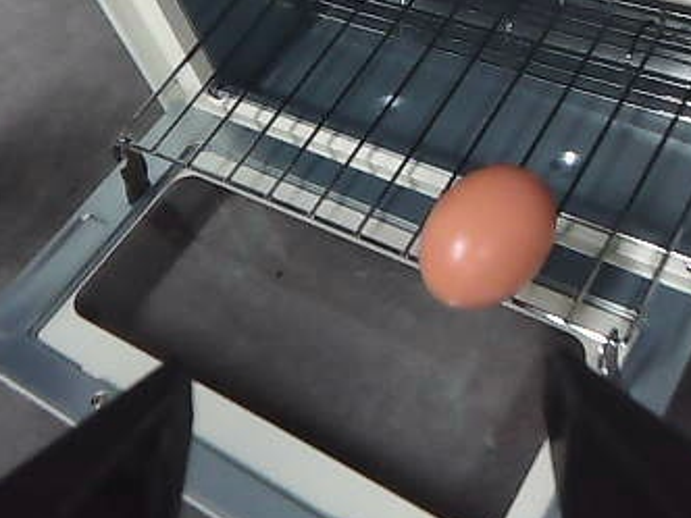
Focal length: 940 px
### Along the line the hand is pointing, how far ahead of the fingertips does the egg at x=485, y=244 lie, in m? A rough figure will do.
About 0.20 metres

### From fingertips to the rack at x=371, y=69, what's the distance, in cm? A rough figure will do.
About 39 centimetres

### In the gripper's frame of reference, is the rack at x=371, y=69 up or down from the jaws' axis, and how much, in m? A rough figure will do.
0.07 metres down

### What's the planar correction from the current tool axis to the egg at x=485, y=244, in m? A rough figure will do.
0.04 metres to the right; 0.08 metres down

